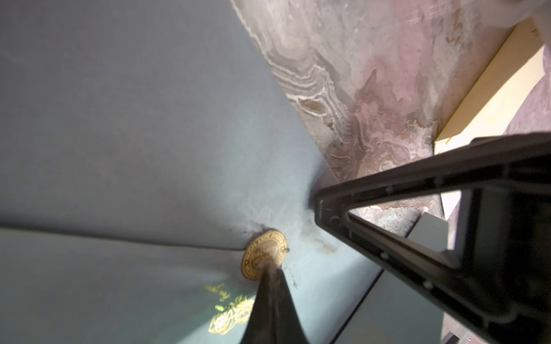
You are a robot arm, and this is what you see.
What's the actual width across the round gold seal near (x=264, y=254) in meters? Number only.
0.025
